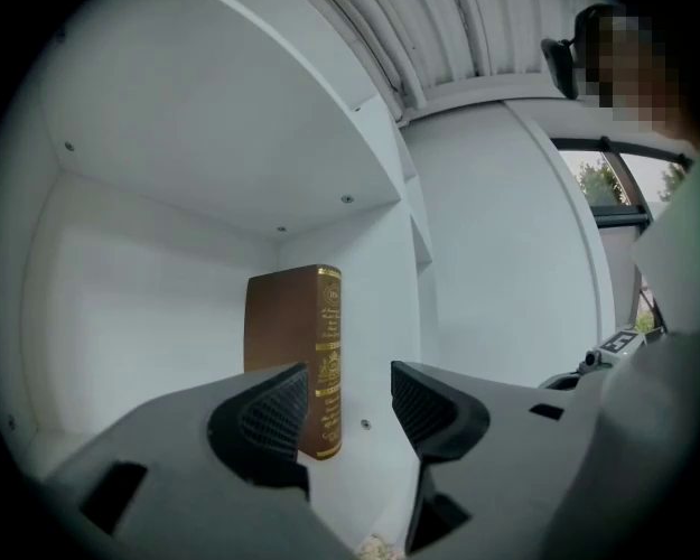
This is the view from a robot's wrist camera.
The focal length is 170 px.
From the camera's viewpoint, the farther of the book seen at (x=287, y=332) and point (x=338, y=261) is point (x=338, y=261).
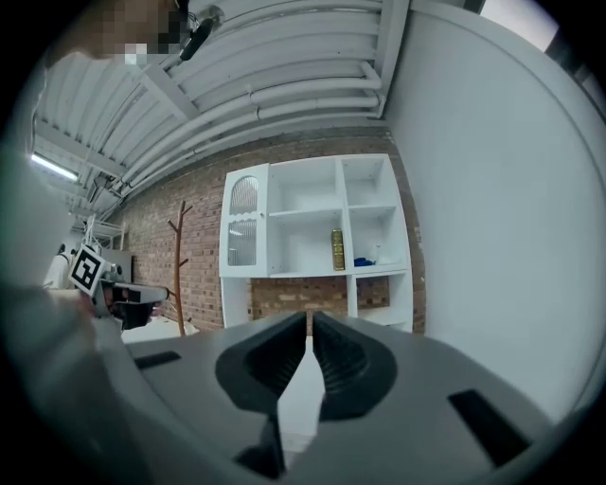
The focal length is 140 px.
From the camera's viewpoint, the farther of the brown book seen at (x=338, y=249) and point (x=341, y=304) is point (x=341, y=304).
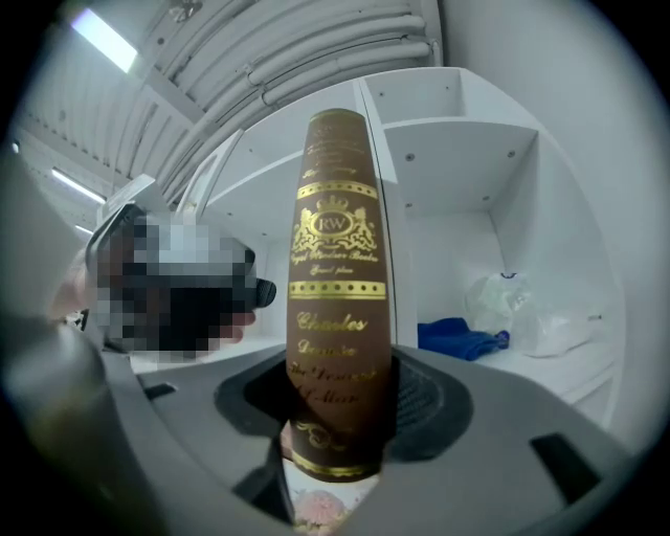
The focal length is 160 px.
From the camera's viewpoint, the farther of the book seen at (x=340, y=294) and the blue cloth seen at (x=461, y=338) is the blue cloth.
